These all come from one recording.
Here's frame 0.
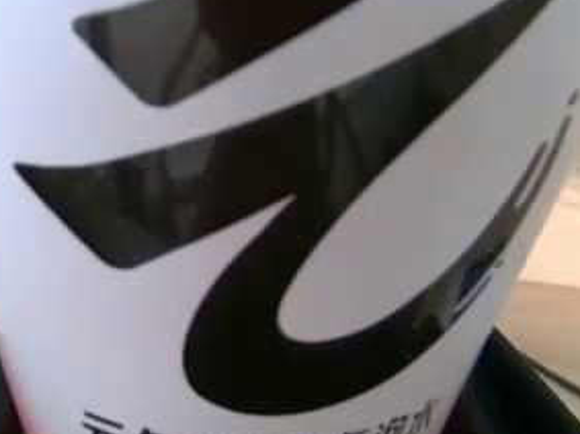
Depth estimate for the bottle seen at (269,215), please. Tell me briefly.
About 57 millimeters from the camera.
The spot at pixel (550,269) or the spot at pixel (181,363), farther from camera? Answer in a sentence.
The farther one is the spot at pixel (550,269).
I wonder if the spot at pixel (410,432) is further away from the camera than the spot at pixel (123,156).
Yes.
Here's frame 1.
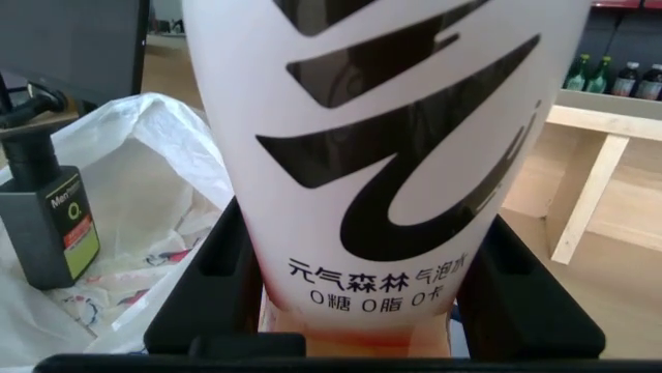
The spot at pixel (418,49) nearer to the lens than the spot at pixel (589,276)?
Yes.
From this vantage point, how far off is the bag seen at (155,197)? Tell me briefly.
405 millimeters.
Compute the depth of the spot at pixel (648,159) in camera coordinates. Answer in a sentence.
It's roughly 382 millimeters from the lens.
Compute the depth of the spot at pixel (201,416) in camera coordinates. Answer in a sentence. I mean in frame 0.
That's 68 millimeters.
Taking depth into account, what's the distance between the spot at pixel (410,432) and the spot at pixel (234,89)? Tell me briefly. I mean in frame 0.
About 49 millimeters.
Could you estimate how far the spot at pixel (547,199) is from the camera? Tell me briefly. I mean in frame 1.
About 450 millimeters.
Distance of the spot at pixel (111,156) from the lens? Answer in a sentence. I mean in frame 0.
It's roughly 53 millimeters from the lens.
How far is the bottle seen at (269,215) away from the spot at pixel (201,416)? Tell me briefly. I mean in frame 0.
About 25 millimeters, straight-line.
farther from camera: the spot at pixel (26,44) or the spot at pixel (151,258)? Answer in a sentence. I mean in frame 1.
I'd go with the spot at pixel (26,44).
